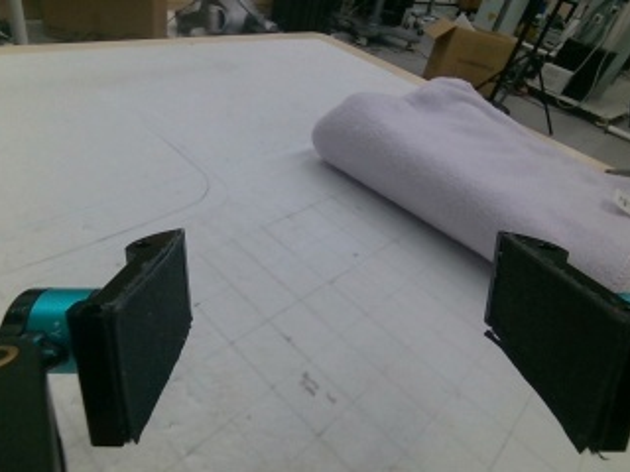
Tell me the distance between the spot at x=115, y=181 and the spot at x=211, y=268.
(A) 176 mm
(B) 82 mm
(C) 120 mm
B
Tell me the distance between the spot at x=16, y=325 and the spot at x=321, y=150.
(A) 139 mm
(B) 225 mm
B
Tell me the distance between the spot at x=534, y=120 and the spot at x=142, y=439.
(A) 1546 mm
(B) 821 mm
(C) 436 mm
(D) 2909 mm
D
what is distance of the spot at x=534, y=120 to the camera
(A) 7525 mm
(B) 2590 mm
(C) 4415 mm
B
